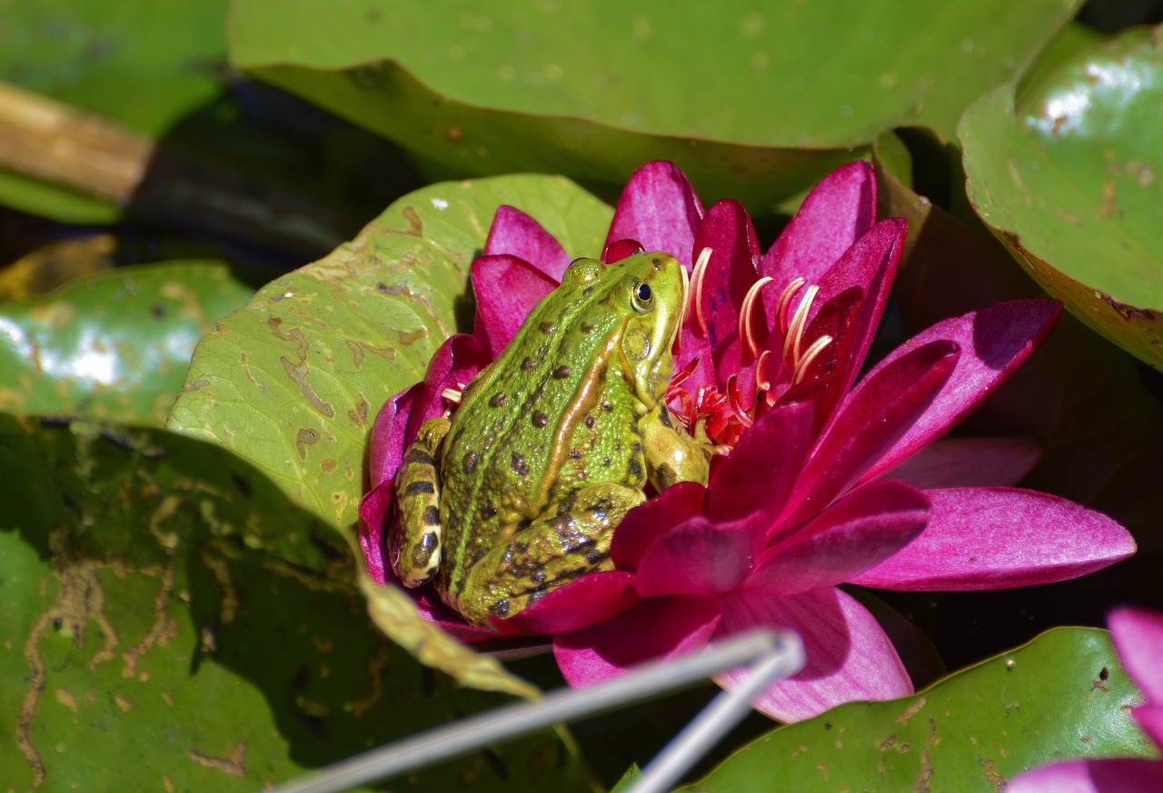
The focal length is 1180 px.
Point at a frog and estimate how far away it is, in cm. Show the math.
Position in the image: (549, 443)
Edges: (441, 597), (678, 262)
Apparent size = sqrt((678 - 441)^2 + (597 - 262)^2) = 410 px
Actual size: about 6.6 cm
Depth = focal length * actual size / apparent size = 1180 * 6.6 / 410 = 19.0 cm
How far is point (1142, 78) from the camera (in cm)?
21.5
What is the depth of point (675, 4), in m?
0.26
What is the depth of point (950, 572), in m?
0.17
